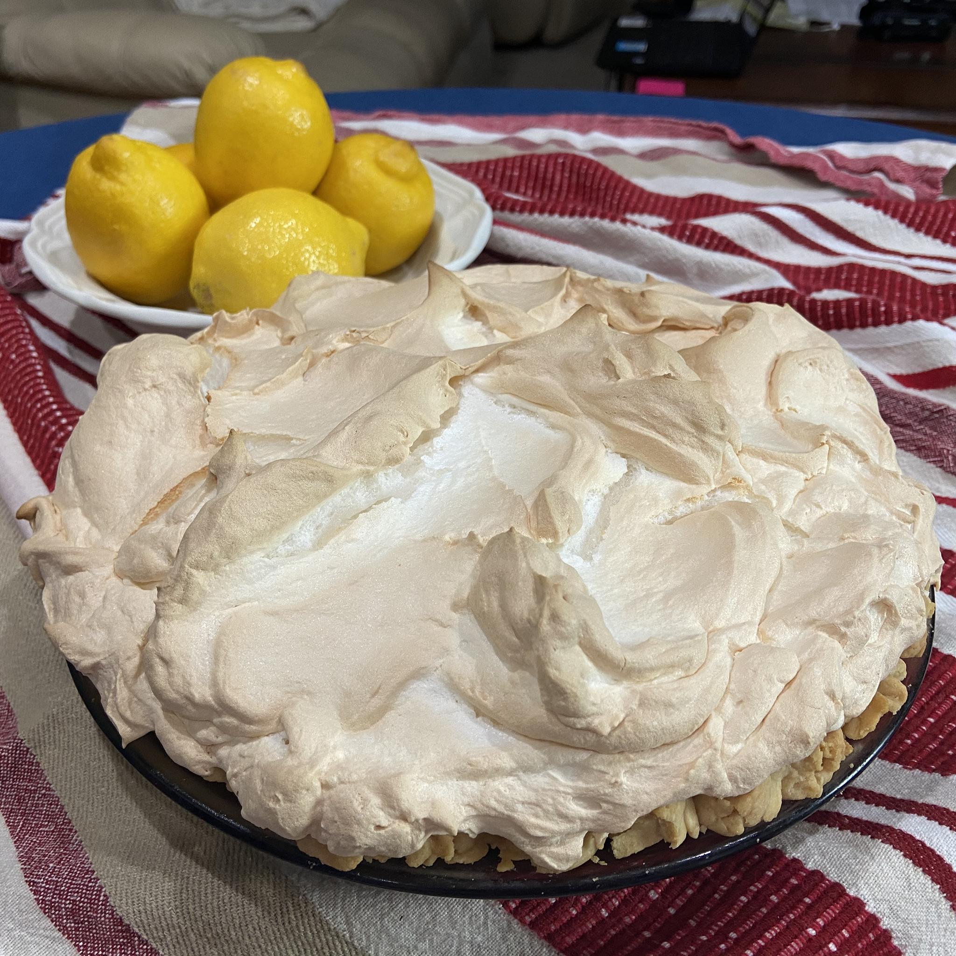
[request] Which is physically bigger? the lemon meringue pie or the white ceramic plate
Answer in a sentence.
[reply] The lemon meringue pie is physically larger.
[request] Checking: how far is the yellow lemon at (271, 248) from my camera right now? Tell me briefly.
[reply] 57.2 cm from the camera.
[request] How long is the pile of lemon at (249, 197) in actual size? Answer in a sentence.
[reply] I'd put the pile of lemon at (249, 197) at 15.5 cm.
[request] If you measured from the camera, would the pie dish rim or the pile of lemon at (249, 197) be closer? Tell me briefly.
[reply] Closer: the pie dish rim
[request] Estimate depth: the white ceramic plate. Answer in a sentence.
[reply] The camera is 60.3 cm from the white ceramic plate.
